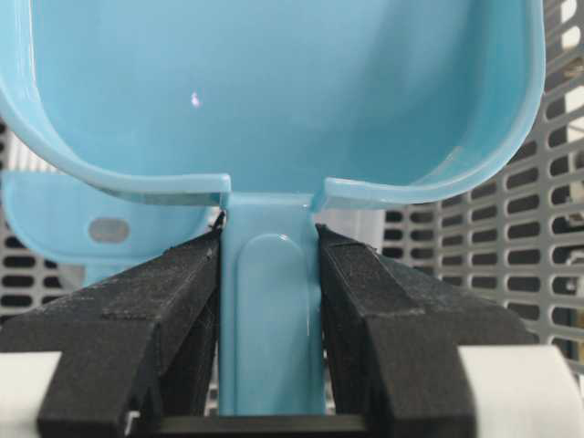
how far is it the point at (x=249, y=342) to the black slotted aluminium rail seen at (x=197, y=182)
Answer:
I can't spot any black slotted aluminium rail.
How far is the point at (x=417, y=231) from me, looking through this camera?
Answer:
That's 43.9 cm.
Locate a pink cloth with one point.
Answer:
I don't see the pink cloth anywhere in the frame.
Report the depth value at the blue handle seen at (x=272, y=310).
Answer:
About 13.4 cm.
